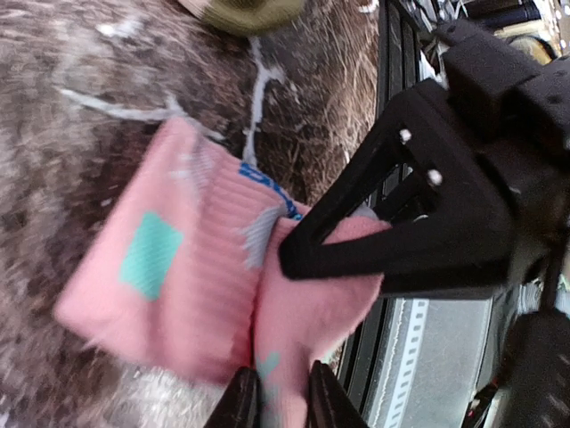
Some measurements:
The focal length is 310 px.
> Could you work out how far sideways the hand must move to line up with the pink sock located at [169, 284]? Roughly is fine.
Left by 3 cm.
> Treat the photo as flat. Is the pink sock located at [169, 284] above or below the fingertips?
Above.
